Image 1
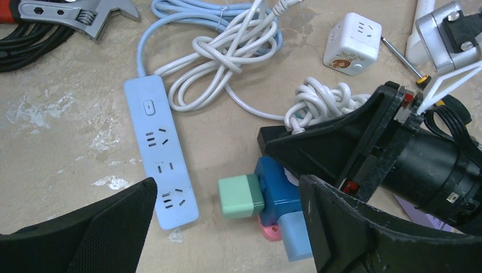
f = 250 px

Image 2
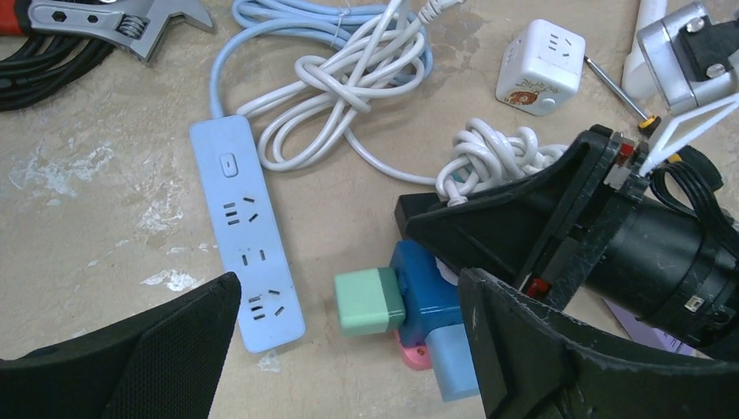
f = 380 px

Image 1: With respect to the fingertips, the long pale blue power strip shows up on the left side of the frame.
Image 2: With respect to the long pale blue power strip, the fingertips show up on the right side of the frame.
